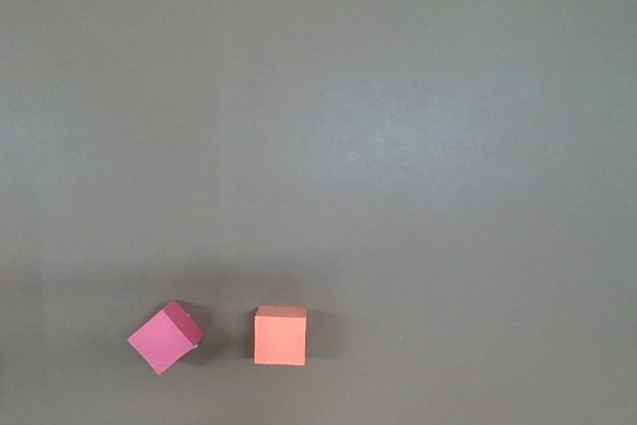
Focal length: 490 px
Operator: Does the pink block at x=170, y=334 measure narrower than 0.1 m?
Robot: Yes
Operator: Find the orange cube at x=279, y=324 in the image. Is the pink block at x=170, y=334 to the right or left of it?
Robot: Left
